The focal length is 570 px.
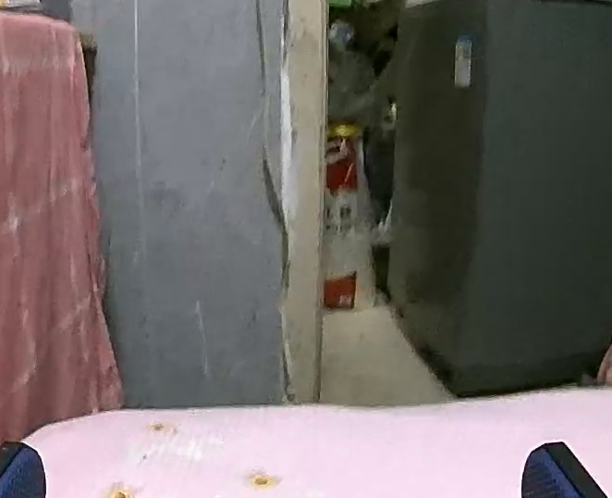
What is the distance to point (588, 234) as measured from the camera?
3.580 feet

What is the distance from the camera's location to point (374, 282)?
65.42 inches

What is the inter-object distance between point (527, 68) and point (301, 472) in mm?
931

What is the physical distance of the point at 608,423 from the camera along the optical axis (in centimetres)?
29.9

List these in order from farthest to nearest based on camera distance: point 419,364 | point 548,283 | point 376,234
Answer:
point 376,234, point 419,364, point 548,283

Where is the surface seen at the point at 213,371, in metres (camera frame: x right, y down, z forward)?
(-0.116, 0.153, 0.692)

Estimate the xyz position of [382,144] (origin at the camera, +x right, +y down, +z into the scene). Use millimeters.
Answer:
(218, -297, 1592)

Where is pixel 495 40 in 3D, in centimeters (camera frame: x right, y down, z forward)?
(34.6, -38.1, 94.3)

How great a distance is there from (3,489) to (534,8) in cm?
109.4

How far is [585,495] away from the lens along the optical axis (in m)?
0.08

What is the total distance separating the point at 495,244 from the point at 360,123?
27.43 inches

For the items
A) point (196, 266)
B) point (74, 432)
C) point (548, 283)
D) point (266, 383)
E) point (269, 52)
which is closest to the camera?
point (74, 432)

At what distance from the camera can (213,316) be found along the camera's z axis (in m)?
0.67

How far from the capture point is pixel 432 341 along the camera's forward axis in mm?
1290

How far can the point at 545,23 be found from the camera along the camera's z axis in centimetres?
94.4

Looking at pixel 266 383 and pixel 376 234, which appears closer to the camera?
pixel 266 383

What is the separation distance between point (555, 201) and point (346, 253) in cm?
68.3

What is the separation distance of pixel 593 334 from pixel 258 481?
1.15 metres

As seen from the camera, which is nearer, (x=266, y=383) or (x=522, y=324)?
(x=266, y=383)

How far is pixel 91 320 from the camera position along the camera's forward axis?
507 mm

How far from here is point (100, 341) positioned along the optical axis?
52.5 cm

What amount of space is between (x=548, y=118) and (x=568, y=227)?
230 mm

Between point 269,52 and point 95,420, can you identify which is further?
point 269,52
